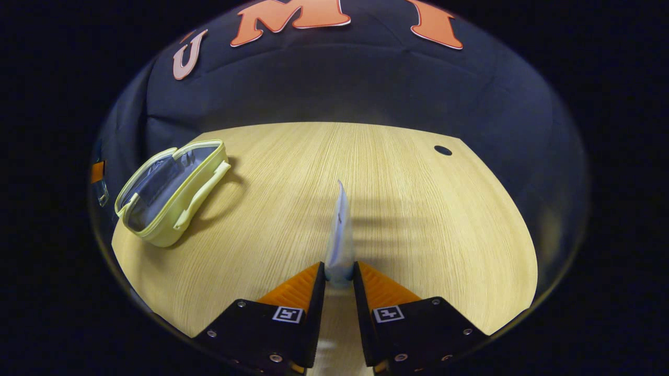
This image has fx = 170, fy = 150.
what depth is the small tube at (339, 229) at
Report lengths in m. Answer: About 0.131 meters.
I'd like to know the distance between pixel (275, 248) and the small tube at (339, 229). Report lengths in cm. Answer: About 11.4 centimeters.
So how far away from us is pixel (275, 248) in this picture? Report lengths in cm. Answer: About 19.6 centimeters.
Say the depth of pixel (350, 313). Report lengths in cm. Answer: About 13.0 centimeters.
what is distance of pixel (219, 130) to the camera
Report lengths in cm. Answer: About 55.2 centimeters.
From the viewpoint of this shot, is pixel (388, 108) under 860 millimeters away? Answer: Yep.
